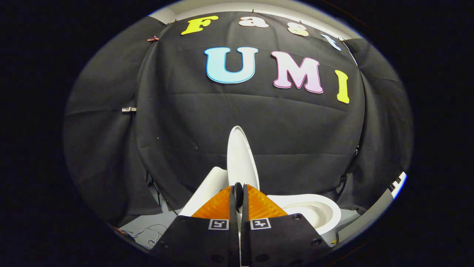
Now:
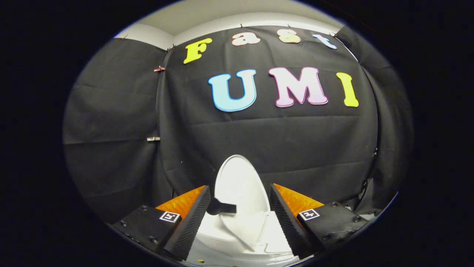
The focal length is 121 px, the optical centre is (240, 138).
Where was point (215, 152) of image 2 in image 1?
[200, 126]
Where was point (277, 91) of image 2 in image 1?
[277, 71]
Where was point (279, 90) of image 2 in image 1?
[278, 71]
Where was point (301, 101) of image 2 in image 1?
[298, 86]
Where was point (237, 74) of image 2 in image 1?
[238, 49]
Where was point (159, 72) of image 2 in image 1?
[152, 42]
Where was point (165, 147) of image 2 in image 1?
[141, 120]
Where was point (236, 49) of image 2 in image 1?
[241, 28]
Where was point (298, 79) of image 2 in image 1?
[299, 66]
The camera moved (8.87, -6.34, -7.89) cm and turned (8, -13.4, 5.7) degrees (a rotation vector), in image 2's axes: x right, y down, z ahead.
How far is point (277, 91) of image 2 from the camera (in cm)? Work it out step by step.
In image 1: (277, 71)
Lens distortion: too large to triangulate
Depth by eye ≈ 68.9 cm
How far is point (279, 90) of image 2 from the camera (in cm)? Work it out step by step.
In image 1: (278, 71)
Lens distortion: too large to triangulate
Depth by eye ≈ 68.6 cm
